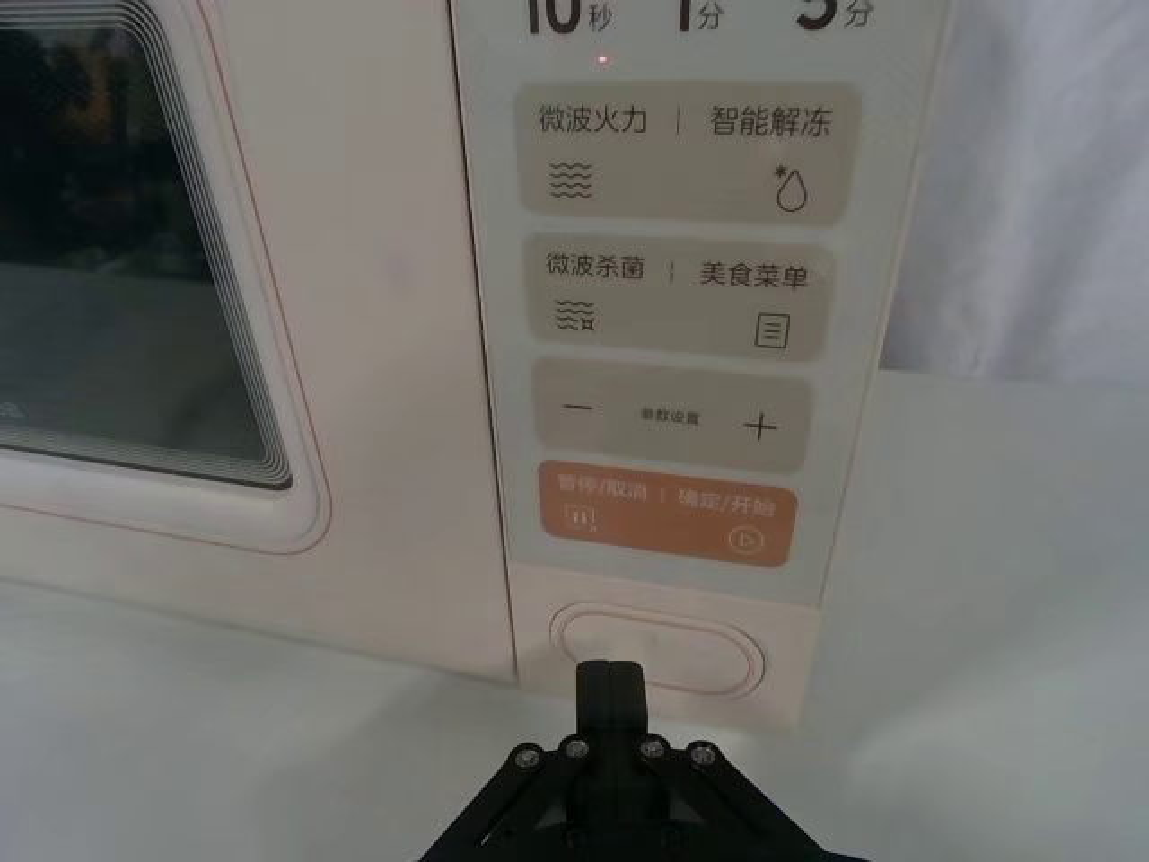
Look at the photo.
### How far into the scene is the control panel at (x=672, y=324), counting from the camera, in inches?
around 5.5 in

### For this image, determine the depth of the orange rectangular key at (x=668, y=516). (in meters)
around 0.165 m

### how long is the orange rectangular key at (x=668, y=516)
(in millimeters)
around 59 mm

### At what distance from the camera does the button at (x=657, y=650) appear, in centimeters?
around 19.1 cm

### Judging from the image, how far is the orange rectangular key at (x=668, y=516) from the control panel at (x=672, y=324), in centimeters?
around 4.8 cm

